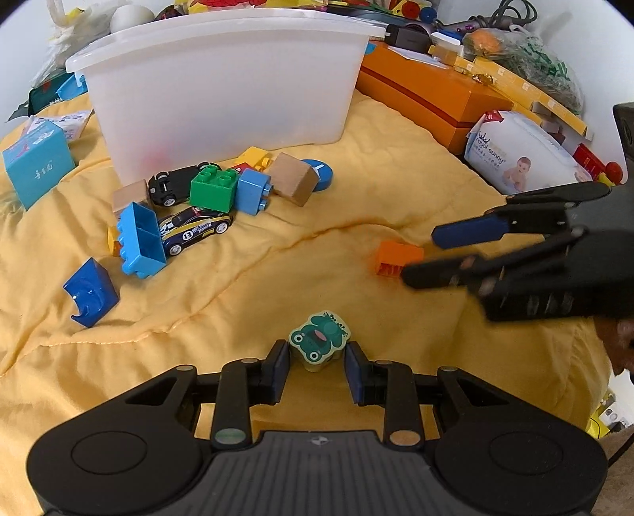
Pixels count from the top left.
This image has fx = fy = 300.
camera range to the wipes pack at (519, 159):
262 mm
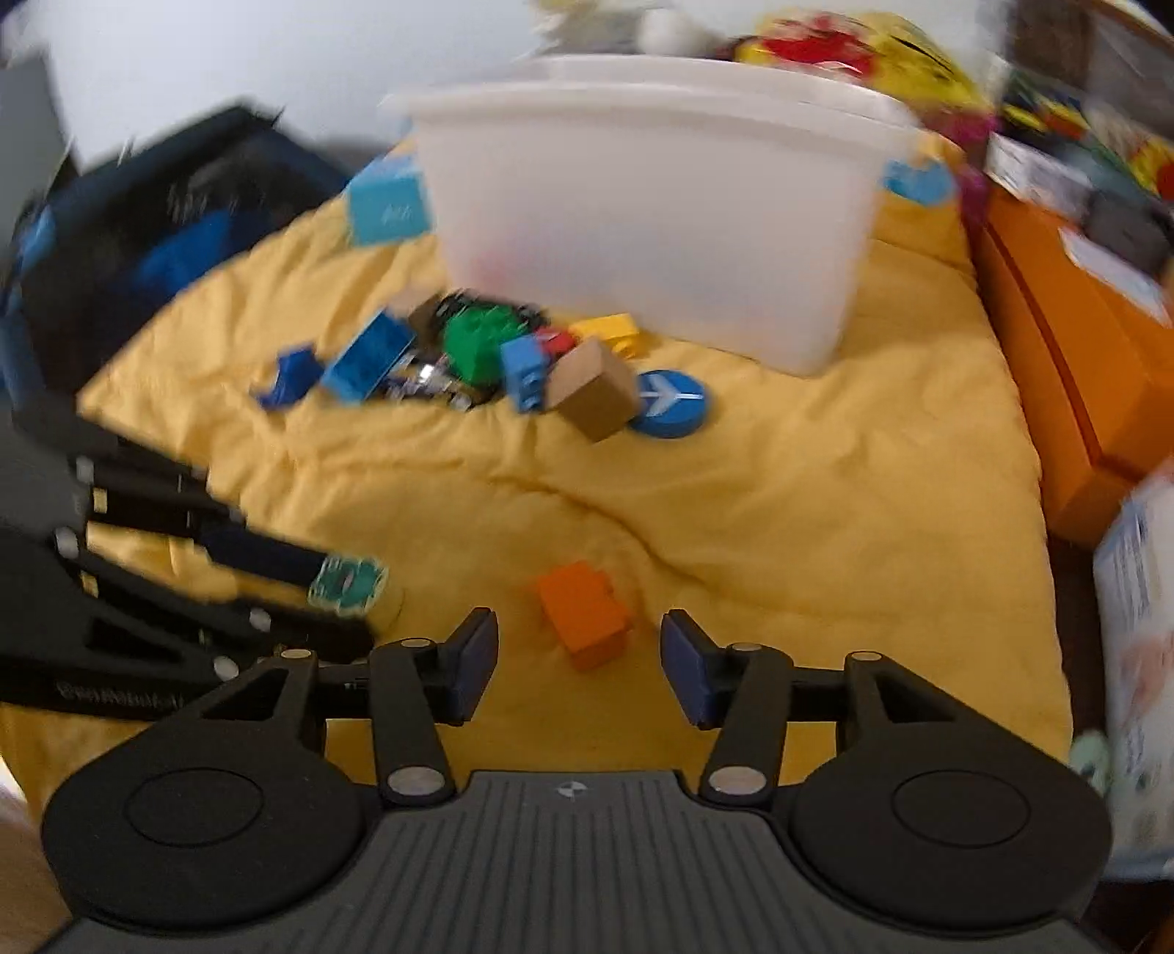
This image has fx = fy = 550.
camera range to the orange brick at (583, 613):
164 mm
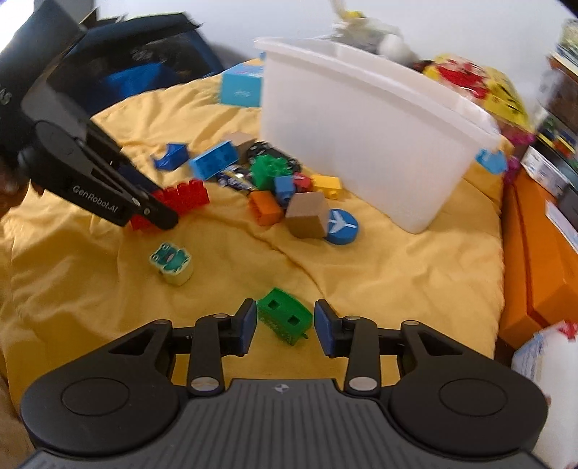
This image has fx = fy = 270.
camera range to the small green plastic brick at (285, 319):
167 mm
